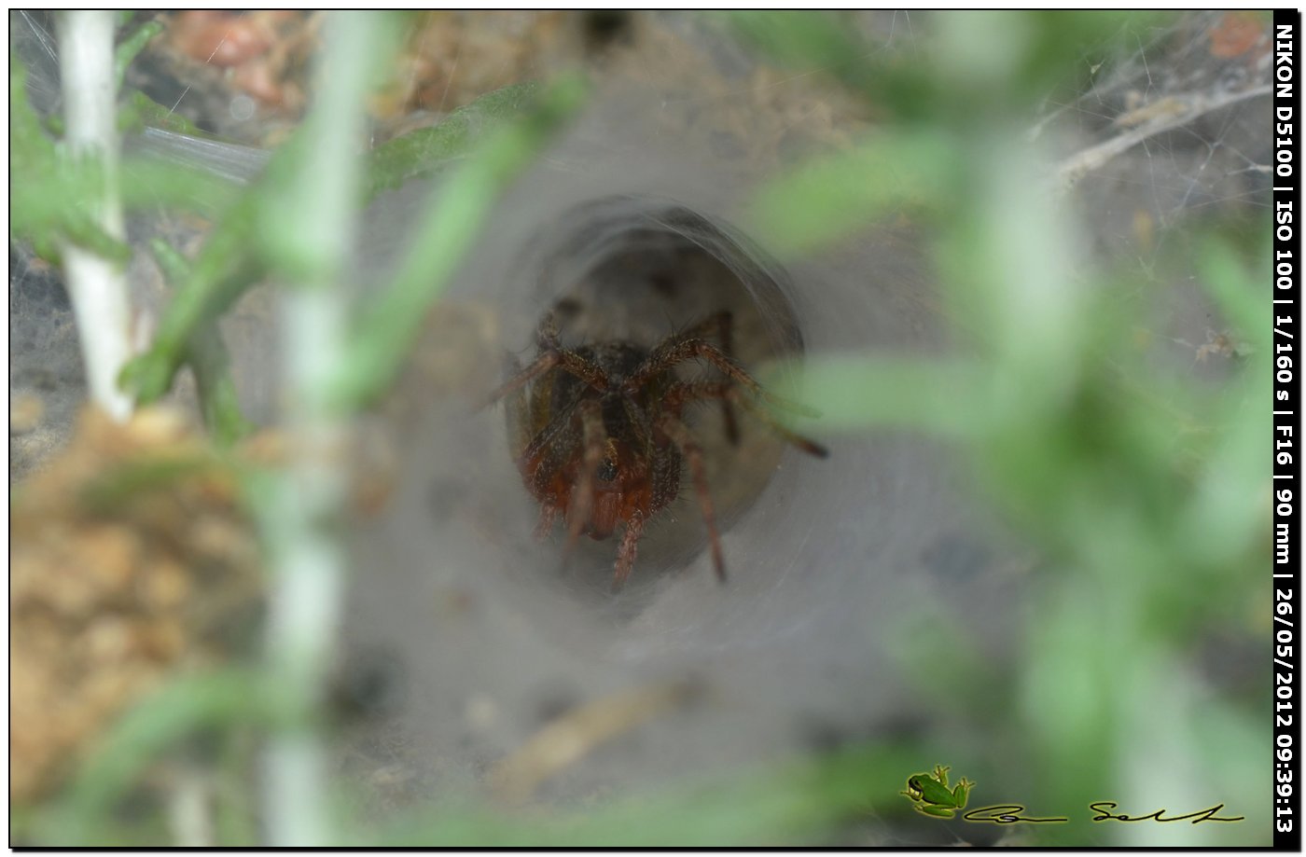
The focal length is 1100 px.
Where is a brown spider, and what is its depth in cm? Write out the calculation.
Pixel: (624, 432)
Edges: (518, 463), (799, 407)
Apparent span = sqrt((799 - 518)^2 + (463 - 407)^2) = 287 px
Real span: about 1.4 cm
Depth = focal length * real span / apparent span = 1100 * 1.4 / 287 = 5.4 cm
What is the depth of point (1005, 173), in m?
0.023
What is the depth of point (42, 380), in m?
0.041
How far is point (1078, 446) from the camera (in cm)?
2.5
